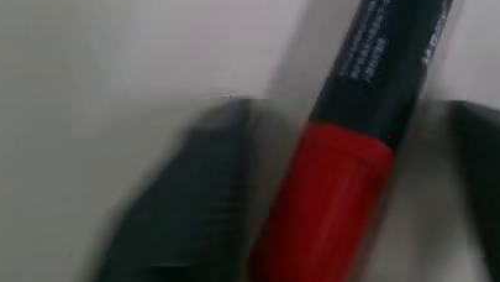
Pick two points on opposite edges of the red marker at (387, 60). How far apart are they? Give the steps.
Real size: about 1.7 cm
Edges: (343, 42), (425, 77)
Size in pixels = sqrt((425 - 343)^2 + (77 - 42)^2) = 89 px
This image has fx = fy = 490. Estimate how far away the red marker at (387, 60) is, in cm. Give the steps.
Distance from the camera = focal length * real size / size in pixels = 490 * 1.7 / 89 = 9.4 cm
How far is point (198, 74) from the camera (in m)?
0.105
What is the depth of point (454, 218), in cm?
9.4
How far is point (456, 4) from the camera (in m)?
0.113
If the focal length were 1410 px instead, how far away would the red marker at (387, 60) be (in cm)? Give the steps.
Distance from the camera = focal length * real size / size in pixels = 1410 * 1.7 / 89 = 26.9 cm
